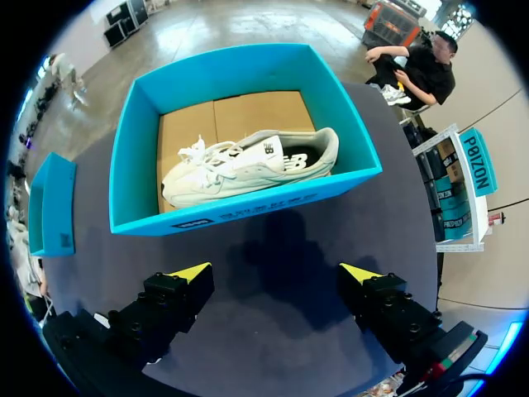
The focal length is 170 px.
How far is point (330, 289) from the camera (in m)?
0.299
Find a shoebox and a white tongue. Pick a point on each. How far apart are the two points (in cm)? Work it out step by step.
Shoebox: at (219, 95), depth ≈ 32.9 cm
White tongue: at (267, 152), depth ≈ 21.6 cm
Gap across the image ≈ 21.8 cm
Depth gap = 32.9 − 21.6 = 11.3 cm
Distance = √(gap across the image² + depth gap²) = √(21.8² + 11.3²) = 24.6 cm
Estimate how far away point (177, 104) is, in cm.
30.8
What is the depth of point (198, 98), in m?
0.315
